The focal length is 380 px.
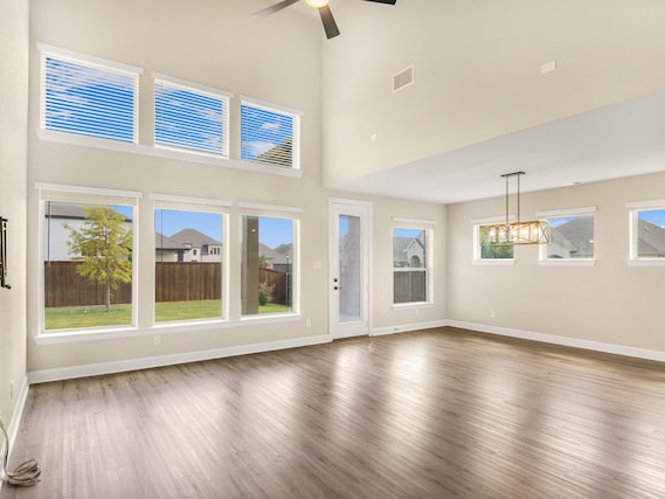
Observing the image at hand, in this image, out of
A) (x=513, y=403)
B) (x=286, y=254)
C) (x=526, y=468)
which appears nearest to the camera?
(x=526, y=468)

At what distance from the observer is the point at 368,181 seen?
6222 millimetres

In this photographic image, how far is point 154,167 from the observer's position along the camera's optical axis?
5.30 metres

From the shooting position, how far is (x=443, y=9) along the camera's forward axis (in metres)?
4.53

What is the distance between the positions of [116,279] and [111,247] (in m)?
0.44

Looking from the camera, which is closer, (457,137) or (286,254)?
(457,137)

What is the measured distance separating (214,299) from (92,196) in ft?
6.92

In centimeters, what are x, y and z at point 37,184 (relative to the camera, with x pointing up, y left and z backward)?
(76, 341, -452)

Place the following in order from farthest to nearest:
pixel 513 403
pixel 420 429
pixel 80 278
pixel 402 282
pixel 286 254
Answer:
pixel 402 282 > pixel 286 254 > pixel 80 278 > pixel 513 403 > pixel 420 429

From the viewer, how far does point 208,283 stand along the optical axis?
5.80m

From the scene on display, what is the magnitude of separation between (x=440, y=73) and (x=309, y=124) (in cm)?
275

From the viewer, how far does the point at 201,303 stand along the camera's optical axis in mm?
5715

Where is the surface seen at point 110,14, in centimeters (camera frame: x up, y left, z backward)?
(305, 288, -504)

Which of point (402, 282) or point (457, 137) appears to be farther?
point (402, 282)

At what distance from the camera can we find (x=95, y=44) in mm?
4927

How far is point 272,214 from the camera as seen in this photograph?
6310 mm

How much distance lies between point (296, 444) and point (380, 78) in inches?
190

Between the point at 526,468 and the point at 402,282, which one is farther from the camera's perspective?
the point at 402,282

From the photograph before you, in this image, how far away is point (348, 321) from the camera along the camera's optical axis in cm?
717

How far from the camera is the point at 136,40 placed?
5.21 m

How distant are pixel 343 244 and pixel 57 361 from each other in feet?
14.9

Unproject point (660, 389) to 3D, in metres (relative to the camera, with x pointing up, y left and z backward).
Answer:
(-1.56, -3.65, -4.17)

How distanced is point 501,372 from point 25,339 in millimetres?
5632
